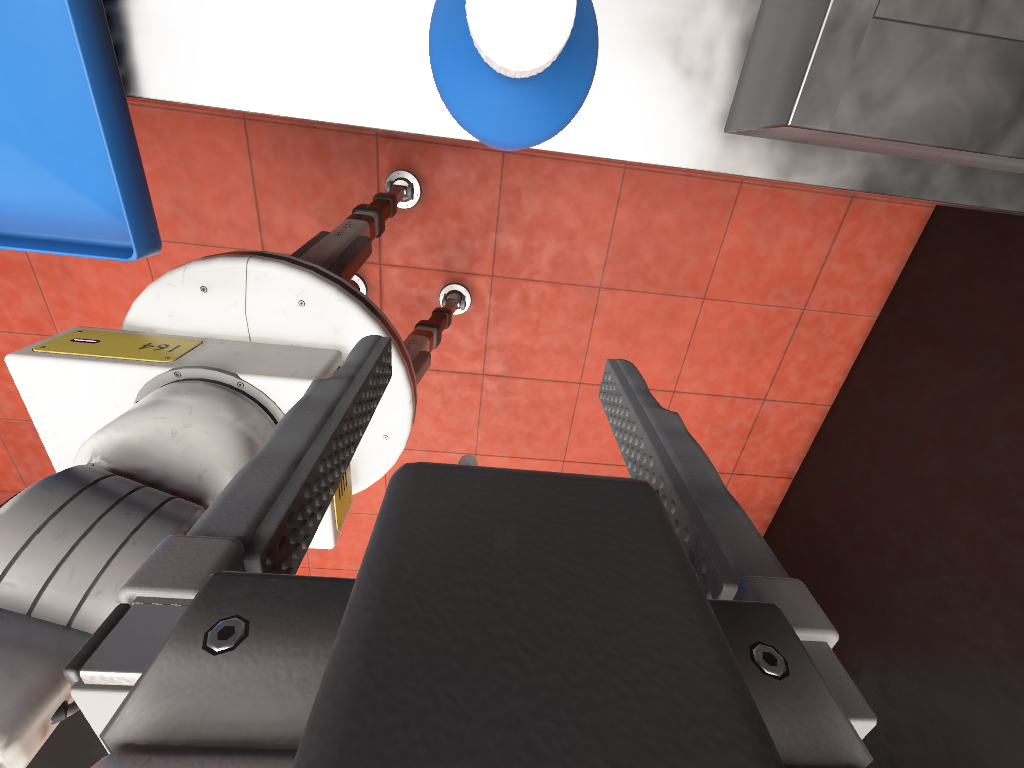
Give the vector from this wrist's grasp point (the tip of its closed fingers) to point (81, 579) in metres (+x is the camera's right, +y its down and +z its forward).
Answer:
(-0.245, 0.120, 0.086)

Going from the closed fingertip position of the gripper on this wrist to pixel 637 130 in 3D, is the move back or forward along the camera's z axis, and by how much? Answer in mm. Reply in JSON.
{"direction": "forward", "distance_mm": 190}

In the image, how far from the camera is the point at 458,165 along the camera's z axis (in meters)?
1.17

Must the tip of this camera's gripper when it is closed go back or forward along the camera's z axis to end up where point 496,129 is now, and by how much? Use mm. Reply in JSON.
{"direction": "forward", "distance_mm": 53}

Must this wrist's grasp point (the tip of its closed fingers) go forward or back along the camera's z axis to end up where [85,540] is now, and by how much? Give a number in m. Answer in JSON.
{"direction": "forward", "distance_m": 0.093}

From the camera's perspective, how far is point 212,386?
1.269 ft

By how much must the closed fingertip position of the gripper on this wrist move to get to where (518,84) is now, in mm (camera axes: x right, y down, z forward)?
(8, -125, 24)

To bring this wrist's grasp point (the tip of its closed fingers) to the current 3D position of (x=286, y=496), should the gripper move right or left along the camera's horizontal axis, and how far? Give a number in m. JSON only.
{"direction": "left", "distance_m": 0.039}

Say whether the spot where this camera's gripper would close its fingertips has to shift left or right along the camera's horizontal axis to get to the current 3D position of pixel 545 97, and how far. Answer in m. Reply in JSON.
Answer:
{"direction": "right", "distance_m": 0.021}

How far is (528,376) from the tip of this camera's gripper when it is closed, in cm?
130.2

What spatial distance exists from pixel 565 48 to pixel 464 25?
0.04m

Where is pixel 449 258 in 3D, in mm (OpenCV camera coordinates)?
(-183, -368, 1282)

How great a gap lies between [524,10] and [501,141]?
8.2 cm

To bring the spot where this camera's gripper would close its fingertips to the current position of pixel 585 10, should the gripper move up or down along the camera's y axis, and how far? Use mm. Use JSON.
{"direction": "up", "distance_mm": 164}

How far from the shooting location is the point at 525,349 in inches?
56.03

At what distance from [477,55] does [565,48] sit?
3.9cm

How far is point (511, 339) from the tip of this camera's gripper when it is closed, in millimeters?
1245

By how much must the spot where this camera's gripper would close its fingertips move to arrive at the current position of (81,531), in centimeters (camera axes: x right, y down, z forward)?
(-25.3, 9.5, 9.4)

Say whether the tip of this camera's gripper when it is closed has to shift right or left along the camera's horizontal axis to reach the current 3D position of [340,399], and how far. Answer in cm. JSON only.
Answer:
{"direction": "left", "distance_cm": 4.2}

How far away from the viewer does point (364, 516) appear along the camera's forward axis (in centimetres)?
173.9
